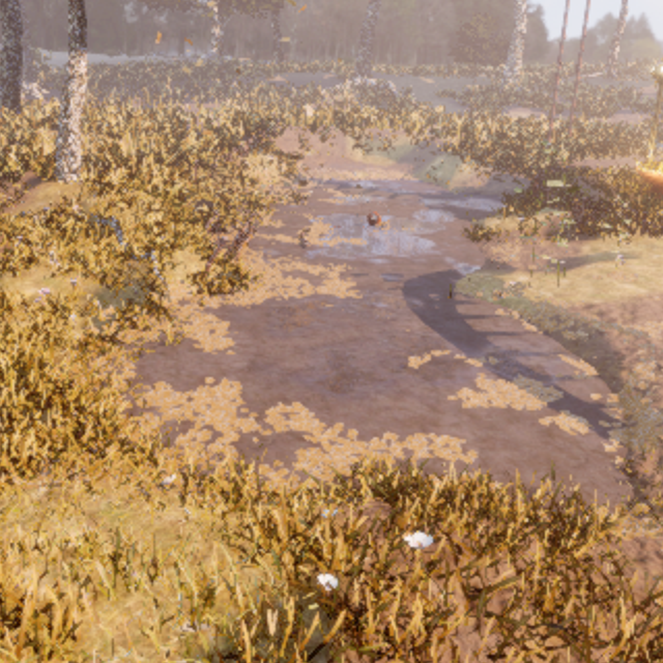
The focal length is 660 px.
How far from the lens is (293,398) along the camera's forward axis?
10.00 m

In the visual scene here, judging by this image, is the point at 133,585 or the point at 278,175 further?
the point at 278,175

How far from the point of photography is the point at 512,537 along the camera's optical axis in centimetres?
667

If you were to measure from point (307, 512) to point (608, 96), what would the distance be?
51.4 meters

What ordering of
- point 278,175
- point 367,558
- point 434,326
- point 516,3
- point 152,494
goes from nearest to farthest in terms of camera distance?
point 367,558
point 152,494
point 434,326
point 278,175
point 516,3

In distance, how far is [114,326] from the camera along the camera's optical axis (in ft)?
38.7

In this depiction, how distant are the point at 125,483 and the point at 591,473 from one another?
563 cm

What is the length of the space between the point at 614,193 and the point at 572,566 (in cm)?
2031

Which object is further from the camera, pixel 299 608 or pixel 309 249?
pixel 309 249

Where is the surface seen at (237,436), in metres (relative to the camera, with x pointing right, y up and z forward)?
(-1.27, -1.31, 8.90)

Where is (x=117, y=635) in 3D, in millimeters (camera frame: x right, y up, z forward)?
(-1604, -2181, 5144)

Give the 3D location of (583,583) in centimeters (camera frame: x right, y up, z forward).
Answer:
(212, -209, 638)

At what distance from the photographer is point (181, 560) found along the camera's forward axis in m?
5.92

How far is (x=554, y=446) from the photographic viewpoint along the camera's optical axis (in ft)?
30.9

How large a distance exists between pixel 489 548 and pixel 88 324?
7.90 metres

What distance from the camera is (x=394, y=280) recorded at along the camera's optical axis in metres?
15.8

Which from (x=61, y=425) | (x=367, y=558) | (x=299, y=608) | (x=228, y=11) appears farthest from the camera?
(x=228, y=11)

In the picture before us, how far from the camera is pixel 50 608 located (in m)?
4.95

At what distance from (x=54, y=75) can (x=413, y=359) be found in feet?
193

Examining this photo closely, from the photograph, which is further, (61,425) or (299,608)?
(61,425)

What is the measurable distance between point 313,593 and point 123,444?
360 centimetres

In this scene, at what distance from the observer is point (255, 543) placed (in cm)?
593

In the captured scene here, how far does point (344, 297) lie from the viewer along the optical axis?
47.2 ft
